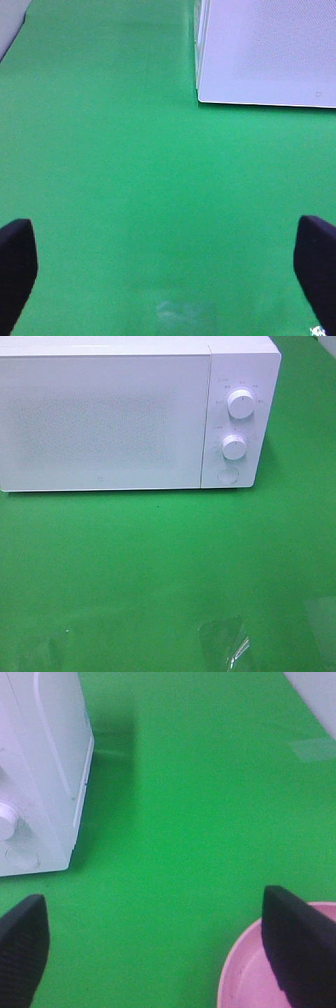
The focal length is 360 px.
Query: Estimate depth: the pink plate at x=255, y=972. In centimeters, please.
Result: It's about 32.5 centimeters away.
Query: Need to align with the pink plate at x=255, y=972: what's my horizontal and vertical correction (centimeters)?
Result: Adjust 9.7 centimeters to the right and 17.0 centimeters down.
